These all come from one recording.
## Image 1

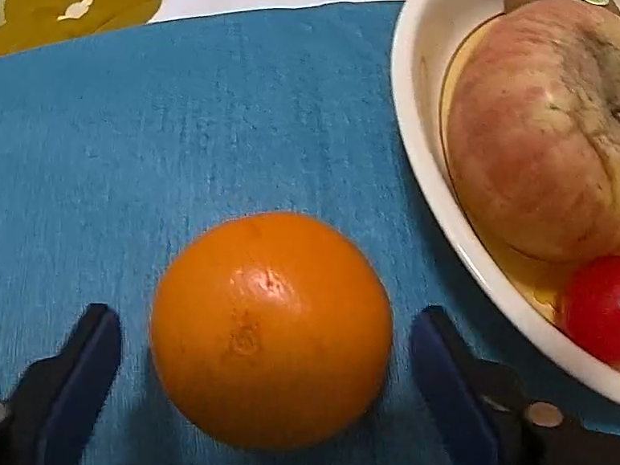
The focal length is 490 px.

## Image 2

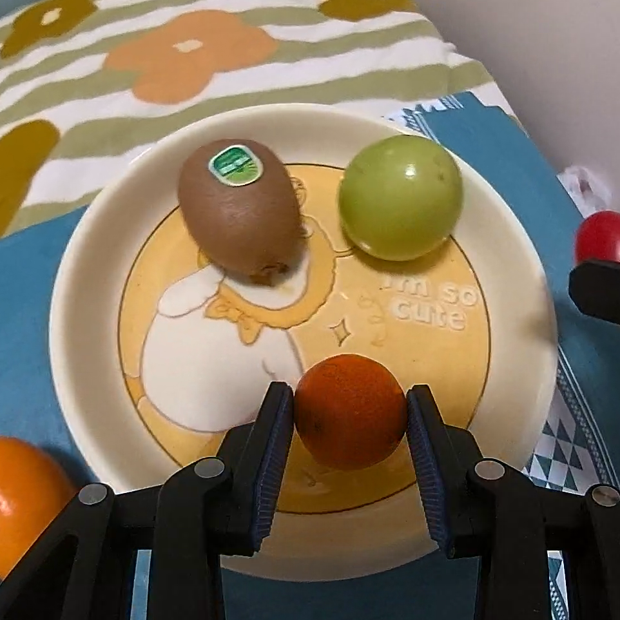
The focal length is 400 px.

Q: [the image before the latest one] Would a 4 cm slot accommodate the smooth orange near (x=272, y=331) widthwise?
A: No.
